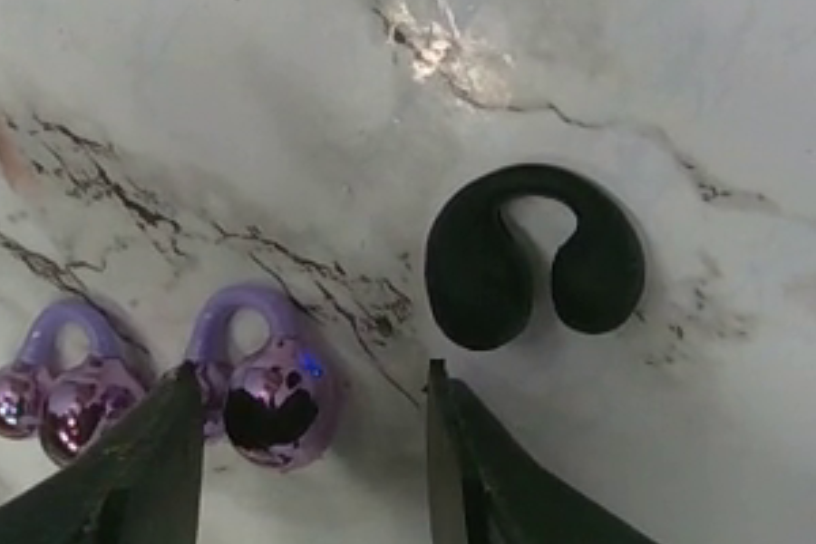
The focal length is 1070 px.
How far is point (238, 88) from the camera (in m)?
0.151
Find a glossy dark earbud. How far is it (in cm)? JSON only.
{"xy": [477, 273], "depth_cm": 13.4}
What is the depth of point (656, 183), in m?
0.132
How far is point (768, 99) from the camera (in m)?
0.124
